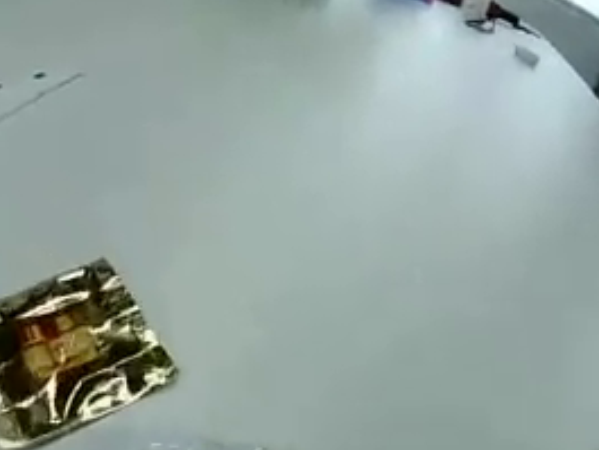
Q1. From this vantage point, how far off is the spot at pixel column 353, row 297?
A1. 0.197 m

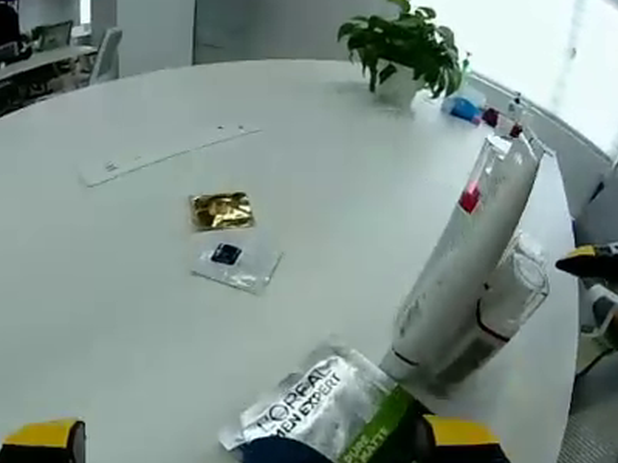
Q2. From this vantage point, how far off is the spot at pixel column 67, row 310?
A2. 0.205 m

